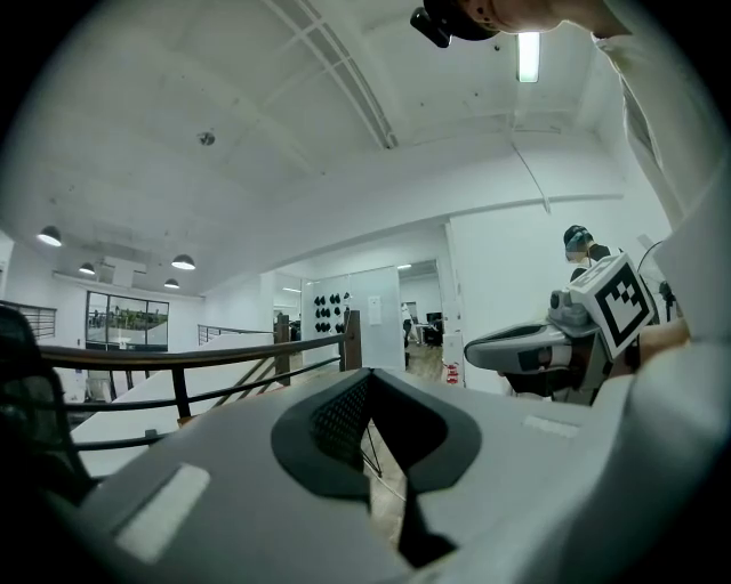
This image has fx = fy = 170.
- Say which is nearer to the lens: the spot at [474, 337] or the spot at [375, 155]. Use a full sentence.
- Comparing the spot at [474, 337] with the spot at [375, 155], the nearer to the camera is the spot at [474, 337].
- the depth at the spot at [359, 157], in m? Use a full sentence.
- The estimated depth of the spot at [359, 157] from the camera is 2.24m.
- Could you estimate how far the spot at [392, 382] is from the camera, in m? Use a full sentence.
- The distance from the camera to the spot at [392, 382] is 0.09m.
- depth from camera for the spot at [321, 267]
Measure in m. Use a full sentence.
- The scene depth at the spot at [321, 267] is 4.75m.
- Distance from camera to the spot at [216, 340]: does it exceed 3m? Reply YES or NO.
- NO
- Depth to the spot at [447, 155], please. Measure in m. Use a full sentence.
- From where the picture was taken, the spot at [447, 155] is about 1.66m away.
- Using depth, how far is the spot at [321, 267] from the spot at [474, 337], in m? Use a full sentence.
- The distance of the spot at [321, 267] from the spot at [474, 337] is about 4.18m.
